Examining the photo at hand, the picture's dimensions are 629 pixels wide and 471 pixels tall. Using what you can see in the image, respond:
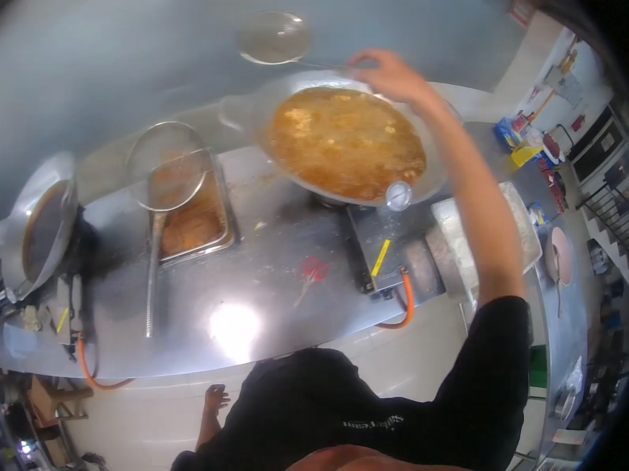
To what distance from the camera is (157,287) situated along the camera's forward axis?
0.597 m

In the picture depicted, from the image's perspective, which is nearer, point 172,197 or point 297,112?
point 297,112

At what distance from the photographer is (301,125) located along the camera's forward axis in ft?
1.853

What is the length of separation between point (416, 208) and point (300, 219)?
36.4cm

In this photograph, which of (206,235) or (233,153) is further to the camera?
(233,153)

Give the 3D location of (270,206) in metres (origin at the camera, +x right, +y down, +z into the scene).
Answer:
(-0.134, -0.089, 0.739)

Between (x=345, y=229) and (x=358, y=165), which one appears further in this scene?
(x=345, y=229)

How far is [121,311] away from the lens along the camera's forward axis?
554 mm

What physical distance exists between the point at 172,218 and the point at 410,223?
72.5 cm

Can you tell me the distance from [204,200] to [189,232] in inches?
4.34

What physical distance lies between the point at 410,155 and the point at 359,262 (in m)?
0.341

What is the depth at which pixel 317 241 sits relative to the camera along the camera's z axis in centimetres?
71.4

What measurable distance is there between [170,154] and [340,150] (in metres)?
0.570

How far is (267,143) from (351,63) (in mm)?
308

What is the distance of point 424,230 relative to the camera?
71.9 cm

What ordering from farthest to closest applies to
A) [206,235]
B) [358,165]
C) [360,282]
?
[360,282] > [206,235] > [358,165]

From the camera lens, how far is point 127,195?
0.678 m

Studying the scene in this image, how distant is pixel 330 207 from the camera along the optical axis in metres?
0.765

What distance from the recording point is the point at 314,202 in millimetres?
765

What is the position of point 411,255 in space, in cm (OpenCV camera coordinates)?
(32.5, 6.4, 75.9)

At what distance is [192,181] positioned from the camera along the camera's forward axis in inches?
26.40

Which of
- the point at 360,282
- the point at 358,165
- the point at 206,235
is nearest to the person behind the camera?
the point at 358,165

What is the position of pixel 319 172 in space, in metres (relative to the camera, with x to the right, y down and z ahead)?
(0.013, -0.140, 0.522)
